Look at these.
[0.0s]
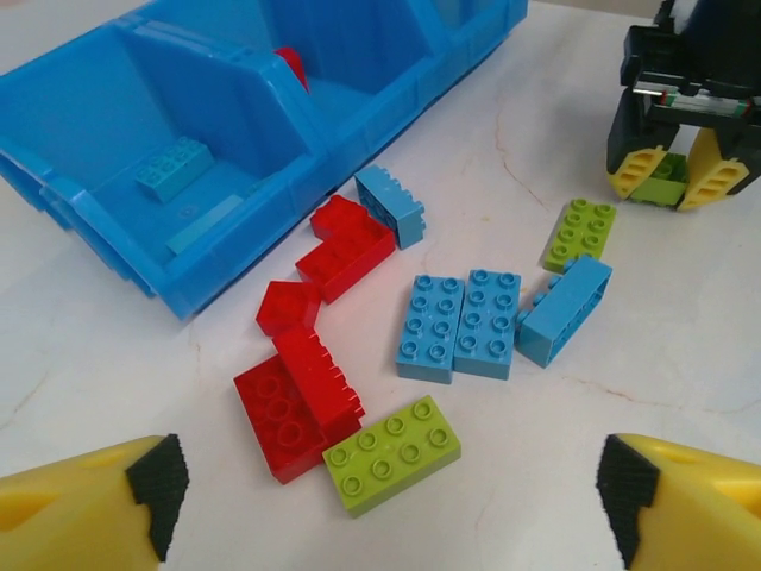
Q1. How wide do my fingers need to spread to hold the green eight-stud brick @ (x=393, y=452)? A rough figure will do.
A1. ~34mm.

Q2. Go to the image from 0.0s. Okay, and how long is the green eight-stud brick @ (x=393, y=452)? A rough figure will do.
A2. ~63mm.

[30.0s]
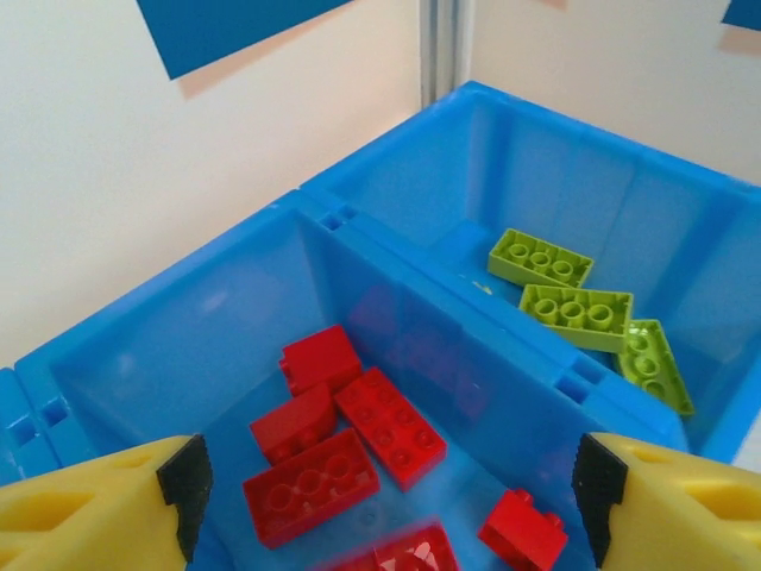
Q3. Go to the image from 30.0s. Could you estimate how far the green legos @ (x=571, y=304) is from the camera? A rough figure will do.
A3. ~287mm.

